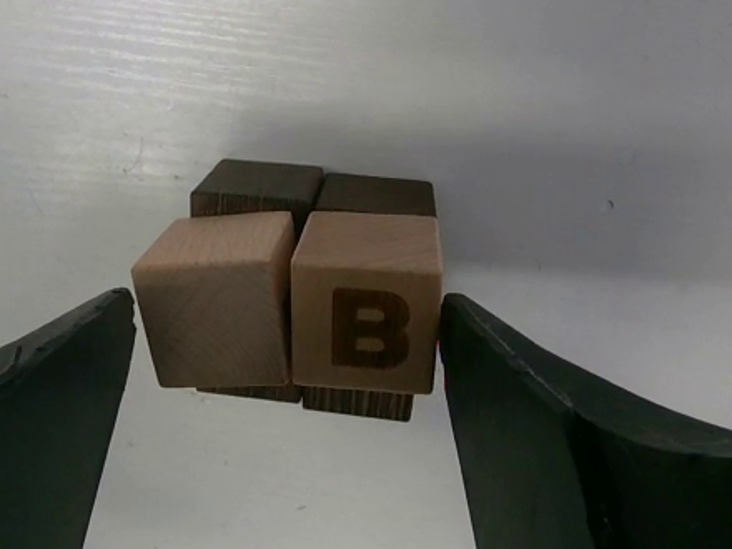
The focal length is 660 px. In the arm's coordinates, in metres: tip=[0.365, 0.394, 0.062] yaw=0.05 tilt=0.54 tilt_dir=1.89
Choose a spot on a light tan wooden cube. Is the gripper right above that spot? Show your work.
Light tan wooden cube: pixel (213, 300)
Going straight down, the gripper lands at: (284, 309)
Gap right in the image ≈ -0.013 m
Gap up in the image ≈ 0.009 m
Image right, in the arm's axes = (cos(yaw), sin(yaw)) = (cos(0.05), sin(0.05)) = (0.999, 0.050)
Image up, in the arm's axes = (-sin(yaw), cos(yaw)) = (-0.050, 0.999)
Move = gap right × image right + gap up × image up = -0.013 × (0.999, 0.050) + 0.009 × (-0.050, 0.999) = (-0.013, 0.008) m
New position = tip + move = (0.365, 0.394) + (-0.013, 0.008) = (0.352, 0.402) m
Distance to move = √((-0.013)² + 0.008²) = 0.015 m
Lined up (within 0.02 m)? 0.015 < 0.02, so yes
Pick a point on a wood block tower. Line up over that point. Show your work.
Wood block tower: pixel (291, 268)
Going straight down, the gripper lands at: (284, 309)
Gap right in the image ≈ 0.004 m
Gap up in the image ≈ 0.016 m
Image right, in the arm's axes = (cos(yaw), sin(yaw)) = (cos(0.05), sin(0.05)) = (0.999, 0.050)
Image up, in the arm's axes = (-sin(yaw), cos(yaw)) = (-0.050, 0.999)
Move = gap right × image right + gap up × image up = 0.004 × (0.999, 0.050) + 0.016 × (-0.050, 0.999) = (0.003, 0.016) m
New position = tip + move = (0.365, 0.394) + (0.003, 0.016) = (0.368, 0.410) m
Distance to move = √(0.003² + 0.016²) = 0.016 m
Lined up before moving (within 0.02 m)? 0.016 < 0.02, so yes
